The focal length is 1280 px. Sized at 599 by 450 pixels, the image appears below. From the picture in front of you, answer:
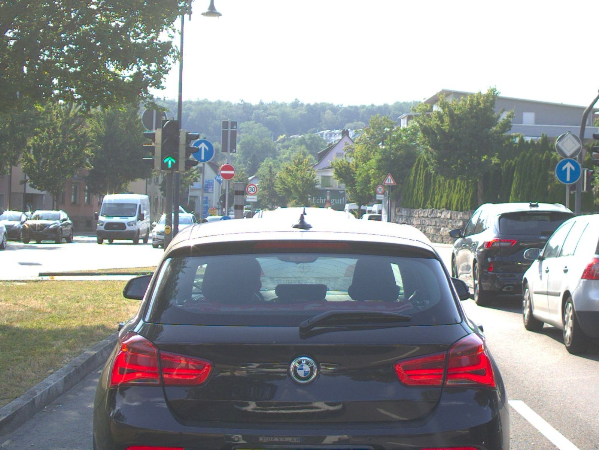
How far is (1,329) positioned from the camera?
14.3 metres

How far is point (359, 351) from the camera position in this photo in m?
4.93

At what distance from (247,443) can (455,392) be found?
844 mm

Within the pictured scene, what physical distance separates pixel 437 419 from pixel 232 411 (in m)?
0.79

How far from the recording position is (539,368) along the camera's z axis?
1220 cm

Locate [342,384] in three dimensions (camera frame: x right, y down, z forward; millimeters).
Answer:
(165, 602, 4872)

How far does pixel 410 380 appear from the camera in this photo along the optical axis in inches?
191

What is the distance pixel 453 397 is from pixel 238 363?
83 cm

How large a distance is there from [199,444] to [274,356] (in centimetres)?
44

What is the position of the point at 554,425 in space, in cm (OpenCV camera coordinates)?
(178, 139, 897)

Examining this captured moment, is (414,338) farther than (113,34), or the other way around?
(113,34)

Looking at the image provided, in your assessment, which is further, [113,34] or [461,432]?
[113,34]

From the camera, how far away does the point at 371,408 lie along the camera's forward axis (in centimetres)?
481

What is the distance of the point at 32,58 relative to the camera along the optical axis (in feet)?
50.9

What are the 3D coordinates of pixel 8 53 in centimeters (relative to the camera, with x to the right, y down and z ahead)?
(-418, -245, 1845)

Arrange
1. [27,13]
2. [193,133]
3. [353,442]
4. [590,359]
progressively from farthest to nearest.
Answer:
[193,133] → [27,13] → [590,359] → [353,442]

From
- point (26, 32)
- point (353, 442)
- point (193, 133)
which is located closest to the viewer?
point (353, 442)

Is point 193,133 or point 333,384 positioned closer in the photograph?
point 333,384

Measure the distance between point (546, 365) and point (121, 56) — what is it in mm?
6907

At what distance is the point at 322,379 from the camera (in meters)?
4.84

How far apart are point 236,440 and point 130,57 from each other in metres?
11.9

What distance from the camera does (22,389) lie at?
971 centimetres

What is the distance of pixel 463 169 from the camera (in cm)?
6156
